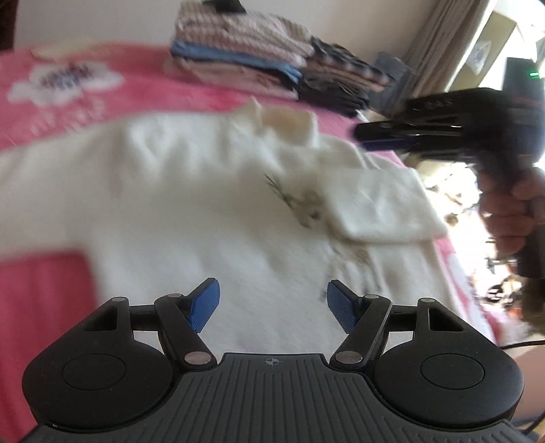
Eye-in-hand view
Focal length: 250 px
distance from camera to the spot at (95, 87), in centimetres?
31.3 centimetres
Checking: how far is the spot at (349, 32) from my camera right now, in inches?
47.7 inches
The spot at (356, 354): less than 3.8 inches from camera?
yes
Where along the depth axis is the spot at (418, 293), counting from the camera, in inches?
11.5 inches
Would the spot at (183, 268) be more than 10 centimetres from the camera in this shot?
yes
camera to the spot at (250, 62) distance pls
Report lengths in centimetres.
43.5 centimetres
